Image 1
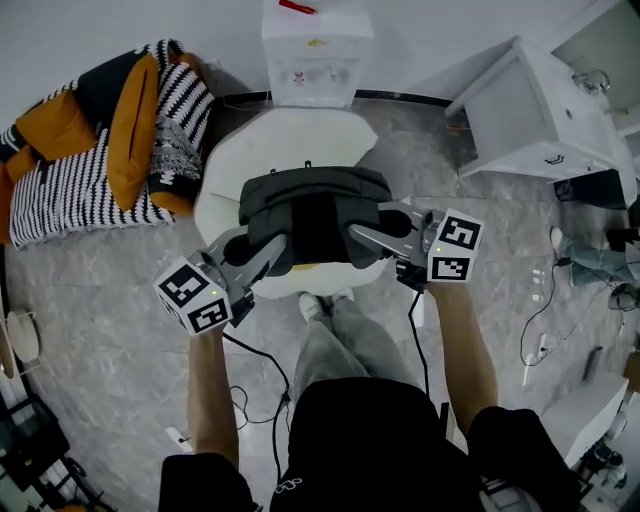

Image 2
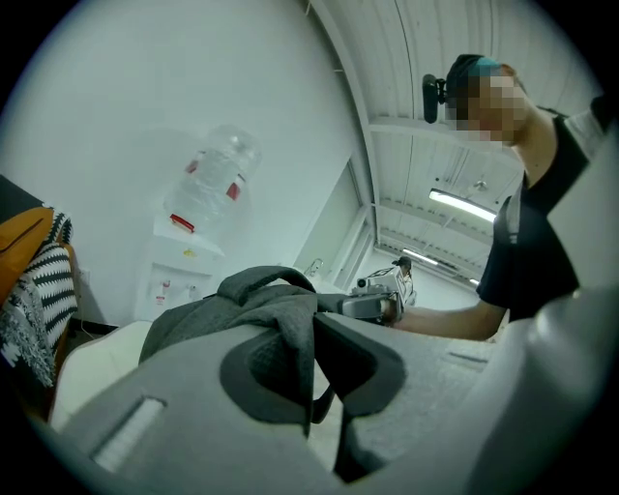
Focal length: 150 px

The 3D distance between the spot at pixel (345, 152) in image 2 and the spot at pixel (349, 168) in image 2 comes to 61.9 centimetres.
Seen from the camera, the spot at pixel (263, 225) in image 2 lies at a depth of 107.9 centimetres.
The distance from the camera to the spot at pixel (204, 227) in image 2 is 51.3 centimetres.
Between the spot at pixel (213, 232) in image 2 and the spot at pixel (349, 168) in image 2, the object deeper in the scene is the spot at pixel (349, 168) in image 2.
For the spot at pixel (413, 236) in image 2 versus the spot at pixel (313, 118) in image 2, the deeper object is the spot at pixel (413, 236) in image 2.
